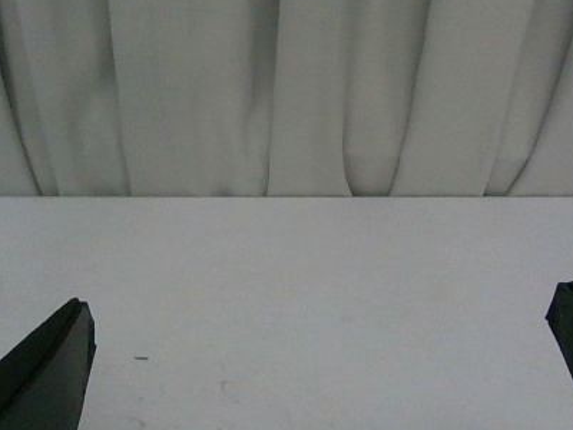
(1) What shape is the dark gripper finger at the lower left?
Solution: It is an angular wedge that slants up to a blunt tip.
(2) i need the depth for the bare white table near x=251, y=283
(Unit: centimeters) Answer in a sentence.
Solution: From the lens, the bare white table near x=251, y=283 is about 50.2 cm away.
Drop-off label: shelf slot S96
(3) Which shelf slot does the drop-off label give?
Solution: The label gives shelf slot S96.
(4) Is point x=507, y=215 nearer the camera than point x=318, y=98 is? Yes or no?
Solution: No.
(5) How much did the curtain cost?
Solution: The photo can't tell me what the curtain cost.
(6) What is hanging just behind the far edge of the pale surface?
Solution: a pleated curtain
